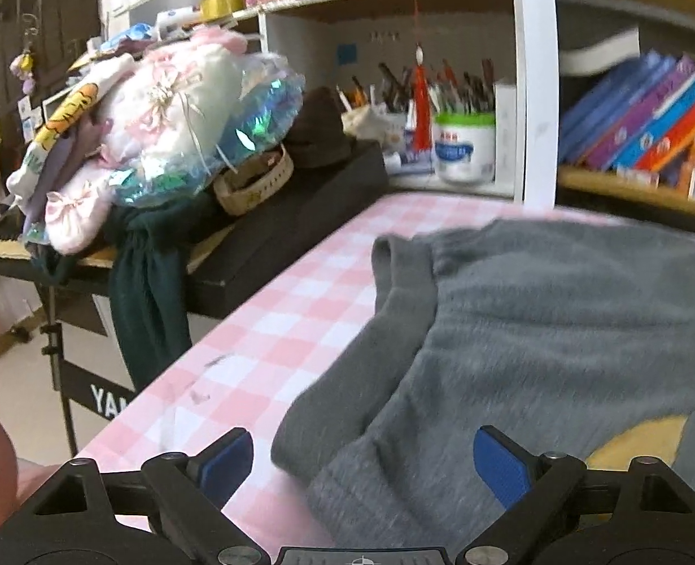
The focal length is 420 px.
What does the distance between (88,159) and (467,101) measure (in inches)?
21.90

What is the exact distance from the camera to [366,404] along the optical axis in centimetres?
17.2

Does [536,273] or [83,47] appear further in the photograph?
[83,47]

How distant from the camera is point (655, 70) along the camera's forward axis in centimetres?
40.6

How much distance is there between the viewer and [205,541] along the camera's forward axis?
59mm

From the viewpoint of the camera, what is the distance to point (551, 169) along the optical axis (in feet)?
1.501

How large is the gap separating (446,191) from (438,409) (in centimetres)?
46.8

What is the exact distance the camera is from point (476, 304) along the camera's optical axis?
0.231m

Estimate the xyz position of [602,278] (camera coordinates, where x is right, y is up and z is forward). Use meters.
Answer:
(0.170, 0.007, 0.245)

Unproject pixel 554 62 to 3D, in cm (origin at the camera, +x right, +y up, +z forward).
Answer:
(23.4, 26.4, 40.0)

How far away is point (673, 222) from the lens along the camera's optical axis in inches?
17.35

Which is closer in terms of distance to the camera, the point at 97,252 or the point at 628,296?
the point at 628,296

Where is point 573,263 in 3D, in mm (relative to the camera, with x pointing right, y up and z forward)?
(156, 17, 264)

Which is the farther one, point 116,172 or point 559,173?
point 559,173

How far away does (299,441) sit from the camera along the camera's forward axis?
0.155m

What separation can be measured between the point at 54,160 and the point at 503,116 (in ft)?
1.819

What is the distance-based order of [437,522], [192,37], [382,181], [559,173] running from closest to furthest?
1. [437,522]
2. [192,37]
3. [559,173]
4. [382,181]

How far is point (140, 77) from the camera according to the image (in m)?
0.379

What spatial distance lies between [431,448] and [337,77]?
0.820 metres

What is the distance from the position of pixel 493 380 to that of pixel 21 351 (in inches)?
94.46

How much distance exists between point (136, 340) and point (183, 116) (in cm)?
21.6

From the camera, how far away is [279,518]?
145mm

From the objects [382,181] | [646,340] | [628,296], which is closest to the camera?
[646,340]
